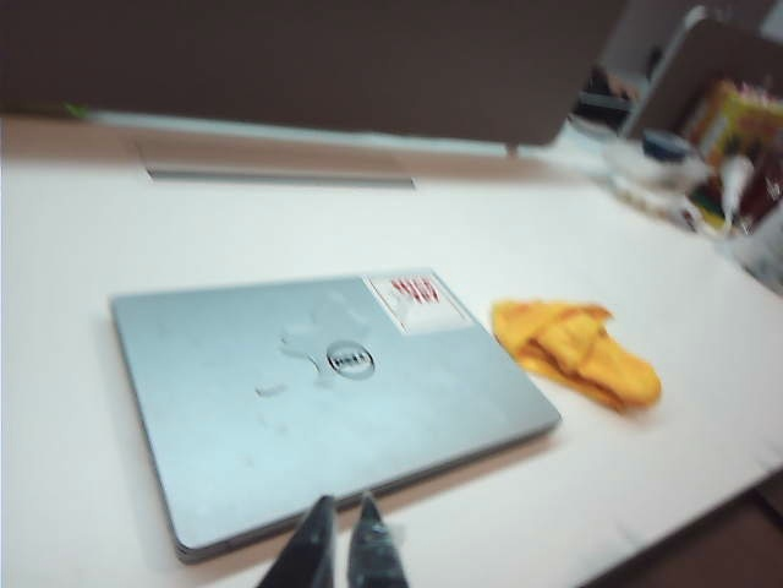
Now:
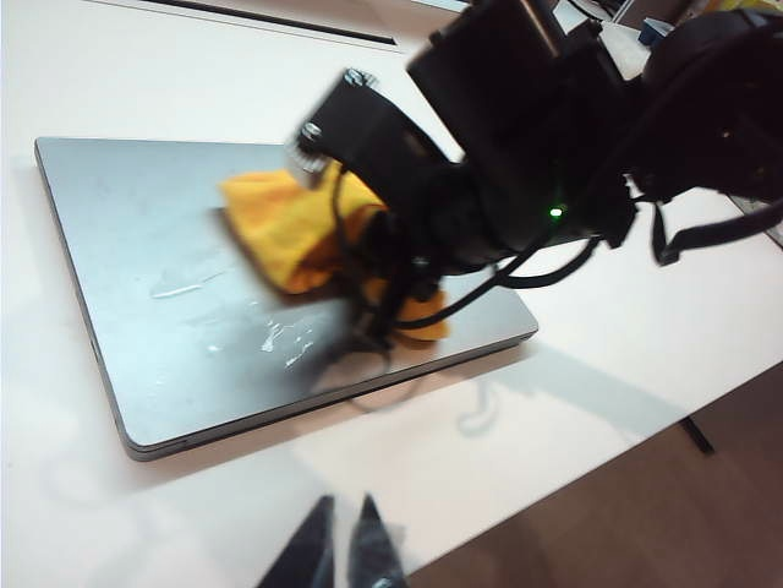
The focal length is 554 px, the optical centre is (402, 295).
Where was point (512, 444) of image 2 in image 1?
[549, 535]
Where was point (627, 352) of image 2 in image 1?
[664, 436]
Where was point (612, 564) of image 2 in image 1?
out of view
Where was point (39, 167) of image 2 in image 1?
[112, 319]
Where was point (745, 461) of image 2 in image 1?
out of view
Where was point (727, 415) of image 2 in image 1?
out of view
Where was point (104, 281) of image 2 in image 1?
[163, 405]
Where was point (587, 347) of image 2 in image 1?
[621, 434]
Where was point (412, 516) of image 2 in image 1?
out of view
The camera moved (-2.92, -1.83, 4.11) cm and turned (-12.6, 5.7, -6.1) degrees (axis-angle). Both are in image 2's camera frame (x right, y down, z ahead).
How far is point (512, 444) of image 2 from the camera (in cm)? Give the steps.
In image 1: (549, 535)
Lens distortion: small
Without the rotation = (549, 535) rotated by (12.6, -5.7, 6.1) degrees = (466, 408)
Disparity in x = 466 − 512 = -46 px
Pixels from centre = 466 − 402 = 64 px
Depth = (focal length × move right − pixels from centre × move ahead) / disparity = (554 × (-2.92) − 64 × 4.11) / (-46) = (-1617.68 − 263.04) / (-46) = -1880.72 / (-46) = 40.9 cm
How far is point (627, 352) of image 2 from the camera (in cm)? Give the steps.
In image 1: (664, 436)
Lens distortion: small
Without the rotation = (664, 436) rotated by (12.6, -5.7, 6.1) degrees = (583, 330)
Disparity in x = 583 − 627 = -44 px
Pixels from centre = 583 − 402 = 181 px
Depth = (focal length × move right − pixels from centre × move ahead) / disparity = (554 × (-2.92) − 181 × 4.11) / (-44) = (-1617.68 − 743.91) / (-44) = -2361.59 / (-44) = 53.7 cm
